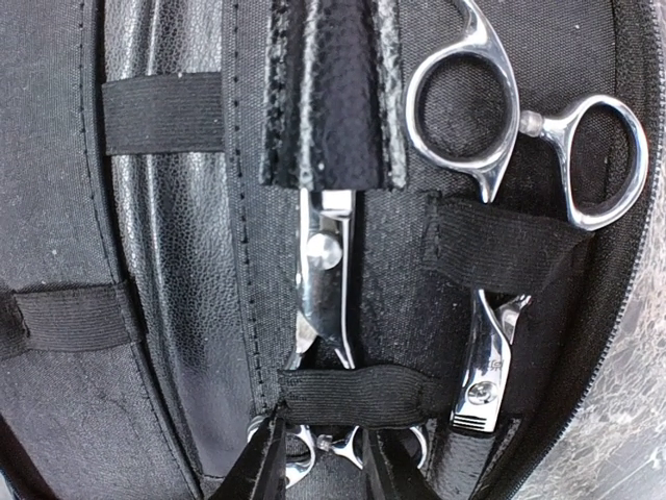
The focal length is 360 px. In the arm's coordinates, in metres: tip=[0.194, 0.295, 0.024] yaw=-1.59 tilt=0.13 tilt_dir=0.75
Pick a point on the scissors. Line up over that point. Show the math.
Scissors: pixel (475, 411)
Where the gripper would land: (324, 431)
Offset right in the image ~ 0.041 m
Offset up in the image ~ 0.010 m
Image right, in the arm's axes = (cos(yaw), sin(yaw)) = (cos(-1.59), sin(-1.59)) = (-0.019, -1.000)
Image up, in the arm's axes = (-sin(yaw), cos(yaw)) = (1.000, -0.019)
Move = offset right * image right + offset up * image up = 0.041 * (-0.019, -1.000) + 0.010 * (1.000, -0.019) = (0.009, -0.041) m
New position = tip + move = (0.194, 0.295) + (0.009, -0.041) = (0.203, 0.254) m
Distance to move = sqrt(0.009**2 + (-0.041)**2) = 0.042 m
Lined up already (within 0.02 m)? 0.042 >= 0.02, so no
